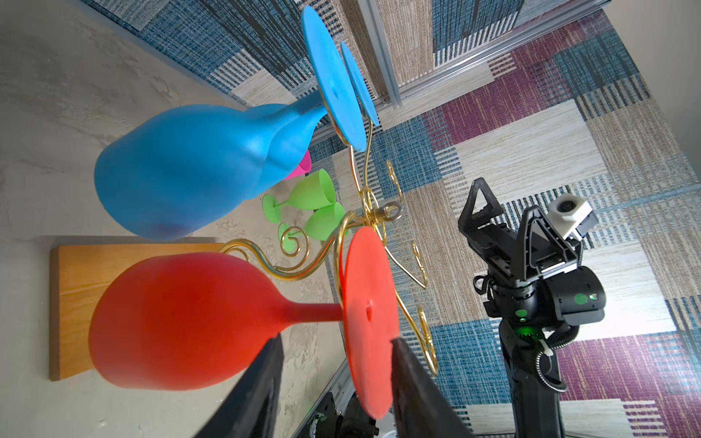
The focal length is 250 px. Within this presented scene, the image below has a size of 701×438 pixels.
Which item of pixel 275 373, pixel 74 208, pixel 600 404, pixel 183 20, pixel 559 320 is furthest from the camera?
pixel 600 404

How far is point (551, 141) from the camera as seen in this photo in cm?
66.5

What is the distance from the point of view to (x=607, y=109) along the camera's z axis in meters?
0.624

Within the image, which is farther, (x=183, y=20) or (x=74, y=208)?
(x=183, y=20)

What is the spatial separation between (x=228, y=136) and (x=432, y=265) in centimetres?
73.8

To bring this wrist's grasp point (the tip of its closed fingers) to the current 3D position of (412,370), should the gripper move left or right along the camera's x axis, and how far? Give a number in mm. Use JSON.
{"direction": "right", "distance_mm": 25}

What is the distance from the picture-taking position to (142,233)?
18.3cm

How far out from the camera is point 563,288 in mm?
349

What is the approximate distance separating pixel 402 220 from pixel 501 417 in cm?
57.3

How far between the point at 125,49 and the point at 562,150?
987mm

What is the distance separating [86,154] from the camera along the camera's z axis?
0.311 metres

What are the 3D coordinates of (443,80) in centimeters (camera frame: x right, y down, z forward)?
(34.4, -39.4, 78.4)

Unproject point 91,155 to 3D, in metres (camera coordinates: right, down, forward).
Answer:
(-0.316, -0.068, 0.316)

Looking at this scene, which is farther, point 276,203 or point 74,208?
point 276,203

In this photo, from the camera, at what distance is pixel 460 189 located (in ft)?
2.452

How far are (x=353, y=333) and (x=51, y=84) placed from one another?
0.451 metres

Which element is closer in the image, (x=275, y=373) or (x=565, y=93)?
(x=275, y=373)

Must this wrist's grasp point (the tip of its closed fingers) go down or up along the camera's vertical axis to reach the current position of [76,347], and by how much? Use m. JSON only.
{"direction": "down", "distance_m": 0.075}

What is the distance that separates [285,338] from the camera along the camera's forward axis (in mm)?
548

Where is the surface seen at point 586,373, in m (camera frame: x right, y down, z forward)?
(0.627, 0.379, 0.614)

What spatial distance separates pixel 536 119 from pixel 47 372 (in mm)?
1023

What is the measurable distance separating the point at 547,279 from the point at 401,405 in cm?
40.1

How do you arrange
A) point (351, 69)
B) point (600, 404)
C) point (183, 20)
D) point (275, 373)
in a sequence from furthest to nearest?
point (600, 404) → point (183, 20) → point (351, 69) → point (275, 373)

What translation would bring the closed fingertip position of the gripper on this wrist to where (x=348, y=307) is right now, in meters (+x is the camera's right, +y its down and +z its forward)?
(0.005, -0.017, -0.002)

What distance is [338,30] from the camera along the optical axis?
0.558 meters

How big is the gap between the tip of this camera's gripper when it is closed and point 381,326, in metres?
0.038

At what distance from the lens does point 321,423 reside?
1.691ft
